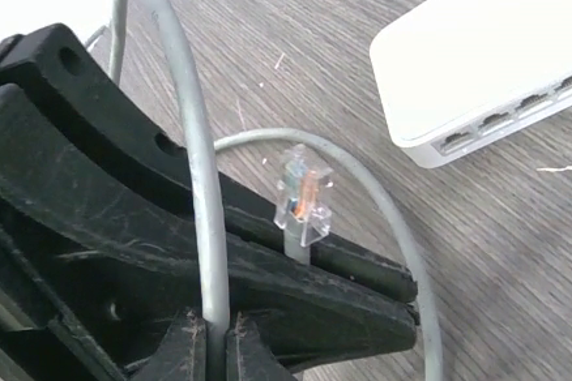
The forward offset of the switch seen at (519, 48) from the gripper's fingertips along the tool axis is 113 mm.
The side of the gripper that the switch seen at (519, 48) is on is the right.
